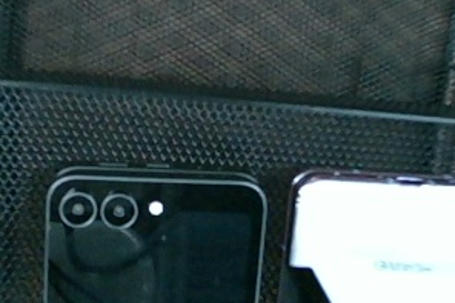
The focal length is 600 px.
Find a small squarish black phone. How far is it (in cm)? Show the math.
Location: (152, 285)
Endpoints: (43, 286), (255, 286)
Size in the image = 255 - 43 = 212 px
Real size ~ 7.5 cm
Distance = focal length * real size / size in the image = 600 * 7.5 / 212 = 21.2 cm
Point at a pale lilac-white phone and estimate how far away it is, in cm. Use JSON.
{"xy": [405, 285], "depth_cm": 19.8}
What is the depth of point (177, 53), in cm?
32.5
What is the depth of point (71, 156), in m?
0.21
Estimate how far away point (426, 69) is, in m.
0.33
